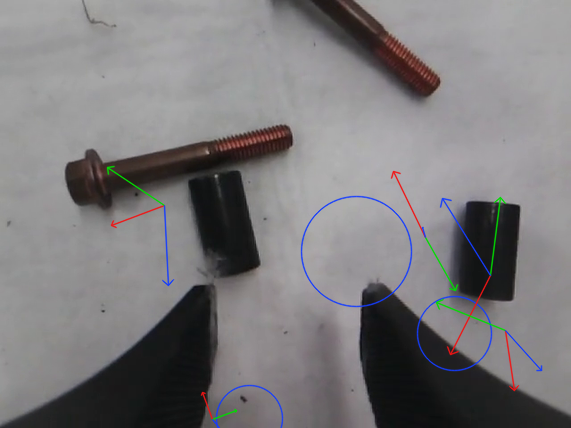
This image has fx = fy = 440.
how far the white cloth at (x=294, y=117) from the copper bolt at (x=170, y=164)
4.9cm
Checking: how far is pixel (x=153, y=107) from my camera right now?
15.8cm
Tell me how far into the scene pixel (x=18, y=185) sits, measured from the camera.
15.2cm
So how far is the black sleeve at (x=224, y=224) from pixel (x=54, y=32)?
9.1cm
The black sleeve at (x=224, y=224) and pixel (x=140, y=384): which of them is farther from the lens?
The black sleeve at (x=224, y=224)
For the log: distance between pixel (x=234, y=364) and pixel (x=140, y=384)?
9.7cm
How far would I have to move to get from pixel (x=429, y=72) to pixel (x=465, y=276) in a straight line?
7.6cm
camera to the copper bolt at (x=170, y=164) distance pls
14.9cm
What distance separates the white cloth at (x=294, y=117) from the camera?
16.4cm
